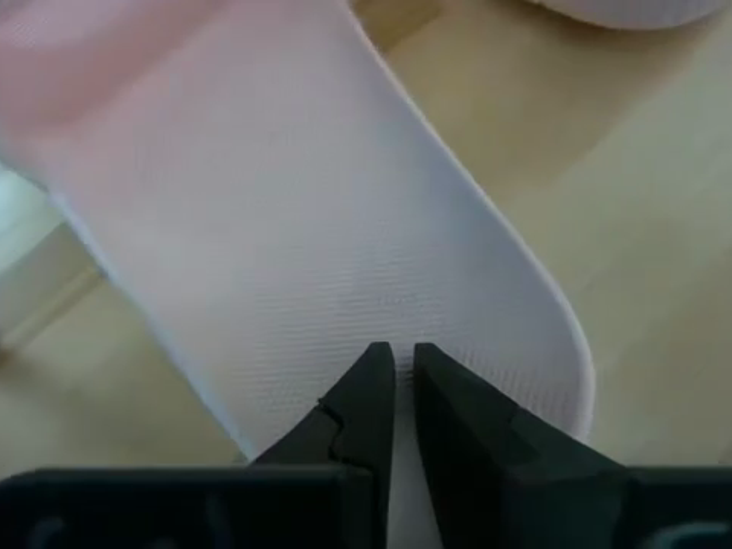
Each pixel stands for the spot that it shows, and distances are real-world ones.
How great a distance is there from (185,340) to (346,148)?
0.06m

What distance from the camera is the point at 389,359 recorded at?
0.10 metres

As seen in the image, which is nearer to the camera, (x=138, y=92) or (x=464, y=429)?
(x=464, y=429)

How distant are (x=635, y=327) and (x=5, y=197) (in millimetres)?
169

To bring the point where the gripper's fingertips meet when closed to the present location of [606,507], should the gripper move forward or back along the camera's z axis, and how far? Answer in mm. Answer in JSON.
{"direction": "back", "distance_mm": 72}

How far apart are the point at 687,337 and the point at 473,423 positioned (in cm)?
6.8

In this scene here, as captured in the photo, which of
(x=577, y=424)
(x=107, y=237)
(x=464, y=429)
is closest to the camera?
(x=464, y=429)

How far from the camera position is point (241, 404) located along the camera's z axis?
0.11m

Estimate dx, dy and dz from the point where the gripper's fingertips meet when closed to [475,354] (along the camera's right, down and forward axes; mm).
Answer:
(16, -3, 1)

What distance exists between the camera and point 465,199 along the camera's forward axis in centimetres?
11.7

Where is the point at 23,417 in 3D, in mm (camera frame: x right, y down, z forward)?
(-87, 36, 122)

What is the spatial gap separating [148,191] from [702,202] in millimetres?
134

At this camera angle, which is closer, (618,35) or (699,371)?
(699,371)

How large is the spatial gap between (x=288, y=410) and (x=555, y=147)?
0.295ft

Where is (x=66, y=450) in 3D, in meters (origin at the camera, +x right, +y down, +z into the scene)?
(-0.074, 0.043, 0.119)

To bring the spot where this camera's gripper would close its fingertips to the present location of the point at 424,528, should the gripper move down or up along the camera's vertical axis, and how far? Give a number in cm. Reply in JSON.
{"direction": "down", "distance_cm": 3.2}

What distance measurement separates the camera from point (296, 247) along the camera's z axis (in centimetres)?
12.0

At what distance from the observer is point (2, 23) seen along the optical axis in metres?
0.12

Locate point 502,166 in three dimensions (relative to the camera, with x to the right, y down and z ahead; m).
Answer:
(0.033, -0.026, 0.122)

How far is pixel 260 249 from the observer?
12.1 cm

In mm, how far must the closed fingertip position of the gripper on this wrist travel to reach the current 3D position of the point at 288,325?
28

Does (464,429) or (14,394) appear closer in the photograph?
(464,429)

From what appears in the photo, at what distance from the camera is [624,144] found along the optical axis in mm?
120

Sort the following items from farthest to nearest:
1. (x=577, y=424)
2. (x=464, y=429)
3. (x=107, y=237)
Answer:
(x=107, y=237) → (x=577, y=424) → (x=464, y=429)

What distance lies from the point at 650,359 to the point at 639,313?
0.033 ft

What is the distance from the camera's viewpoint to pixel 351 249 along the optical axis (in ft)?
0.39

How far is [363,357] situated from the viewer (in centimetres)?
9.8
